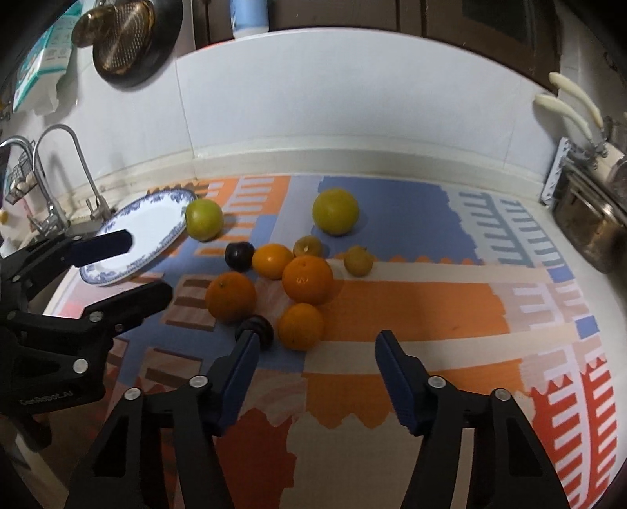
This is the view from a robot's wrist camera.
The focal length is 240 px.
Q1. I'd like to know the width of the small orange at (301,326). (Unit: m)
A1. 0.03 meters.

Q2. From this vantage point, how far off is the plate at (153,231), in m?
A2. 0.28 meters.

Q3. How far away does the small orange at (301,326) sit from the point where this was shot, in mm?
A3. 156 millimeters.

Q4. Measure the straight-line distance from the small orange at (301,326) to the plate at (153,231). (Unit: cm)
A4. 27 centimeters.

